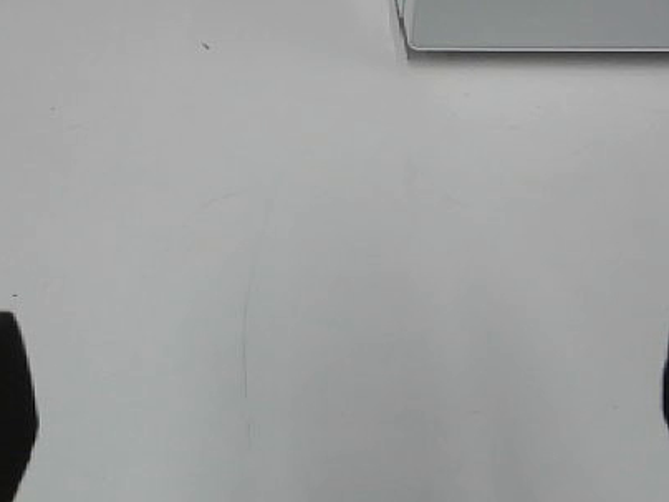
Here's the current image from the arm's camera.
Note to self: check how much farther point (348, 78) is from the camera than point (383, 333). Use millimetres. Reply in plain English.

The depth gap between point (383, 333) and the farther point (348, 78) is 109 mm.

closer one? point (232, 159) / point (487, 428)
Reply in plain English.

Comparing point (232, 159) with point (487, 428), the nearer to the camera is point (487, 428).

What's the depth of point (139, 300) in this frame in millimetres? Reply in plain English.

From the lens, point (139, 300) is about 425 mm away.

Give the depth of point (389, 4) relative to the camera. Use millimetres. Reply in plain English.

From the viewpoint of this photo, point (389, 4) is 573 mm away.

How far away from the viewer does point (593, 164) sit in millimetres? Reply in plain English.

Along the camera's viewing axis, point (593, 164) is 489 mm out.

